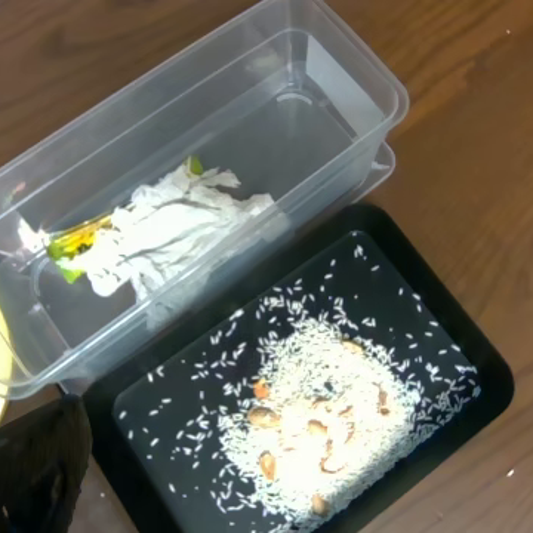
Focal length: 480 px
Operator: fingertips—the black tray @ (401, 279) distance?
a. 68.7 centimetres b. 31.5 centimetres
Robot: b. 31.5 centimetres
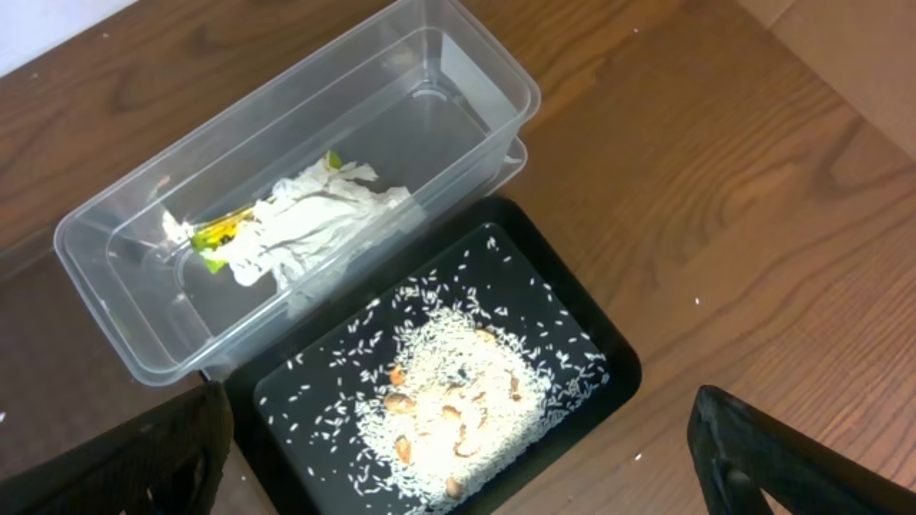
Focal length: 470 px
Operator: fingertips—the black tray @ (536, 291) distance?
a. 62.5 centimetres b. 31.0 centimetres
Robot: b. 31.0 centimetres
